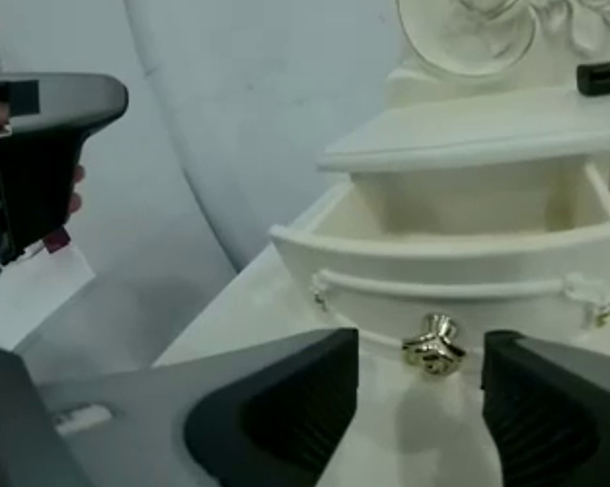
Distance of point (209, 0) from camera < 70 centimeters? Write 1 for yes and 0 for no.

1

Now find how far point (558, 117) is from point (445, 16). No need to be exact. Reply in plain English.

The distance is about 15 centimeters.

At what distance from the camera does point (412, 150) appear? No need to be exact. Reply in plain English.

Maybe 14 centimeters.

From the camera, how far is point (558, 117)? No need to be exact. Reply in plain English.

I'd estimate 10 centimeters.

